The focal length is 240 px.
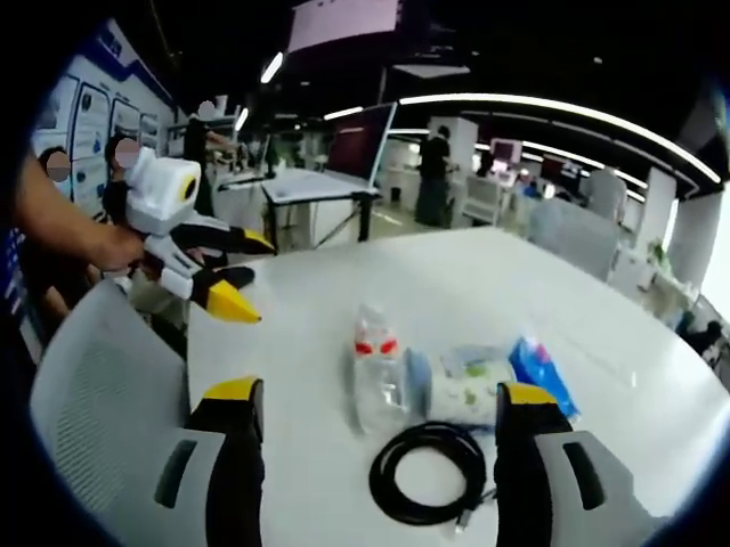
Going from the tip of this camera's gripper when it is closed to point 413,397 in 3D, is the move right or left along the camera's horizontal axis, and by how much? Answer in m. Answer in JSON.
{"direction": "right", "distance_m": 0.031}

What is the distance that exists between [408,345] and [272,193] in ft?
1.554

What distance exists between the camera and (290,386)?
0.247 metres

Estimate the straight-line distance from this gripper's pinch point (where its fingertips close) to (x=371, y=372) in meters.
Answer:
0.106

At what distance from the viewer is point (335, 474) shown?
16.3cm

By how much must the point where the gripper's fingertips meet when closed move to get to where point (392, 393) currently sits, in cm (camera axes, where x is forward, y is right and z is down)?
(7.2, 0.4, 4.9)

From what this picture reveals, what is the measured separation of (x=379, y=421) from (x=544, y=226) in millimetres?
1241

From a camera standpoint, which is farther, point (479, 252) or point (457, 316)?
point (479, 252)

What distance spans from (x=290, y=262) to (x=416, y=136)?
5.567 metres

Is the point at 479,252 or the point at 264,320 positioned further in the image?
the point at 479,252

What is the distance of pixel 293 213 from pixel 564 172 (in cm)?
327.6

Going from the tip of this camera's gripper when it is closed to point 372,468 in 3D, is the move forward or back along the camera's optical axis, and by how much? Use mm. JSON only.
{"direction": "forward", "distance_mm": 41}

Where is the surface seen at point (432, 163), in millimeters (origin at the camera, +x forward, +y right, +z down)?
(3182, 834, -1669)

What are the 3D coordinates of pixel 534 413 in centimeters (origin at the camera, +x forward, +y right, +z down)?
(6.5, 5.9, 5.0)

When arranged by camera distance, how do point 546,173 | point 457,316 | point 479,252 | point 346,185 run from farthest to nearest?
point 546,173, point 479,252, point 346,185, point 457,316

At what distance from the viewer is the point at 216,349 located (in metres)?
0.271

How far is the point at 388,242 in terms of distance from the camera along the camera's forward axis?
686mm

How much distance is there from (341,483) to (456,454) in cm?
11.4

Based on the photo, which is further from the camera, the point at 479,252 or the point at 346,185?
the point at 479,252

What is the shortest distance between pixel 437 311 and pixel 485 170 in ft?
8.238

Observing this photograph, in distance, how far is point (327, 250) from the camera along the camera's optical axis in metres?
0.595

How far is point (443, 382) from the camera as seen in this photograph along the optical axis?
0.201m

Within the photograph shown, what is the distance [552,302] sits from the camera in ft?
1.537

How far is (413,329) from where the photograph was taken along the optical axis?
1.183 feet

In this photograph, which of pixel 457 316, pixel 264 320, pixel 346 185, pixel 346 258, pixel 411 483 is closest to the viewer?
pixel 411 483

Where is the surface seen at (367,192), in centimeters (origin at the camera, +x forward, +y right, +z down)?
(56.8, -1.9, -21.1)

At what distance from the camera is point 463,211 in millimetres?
2703
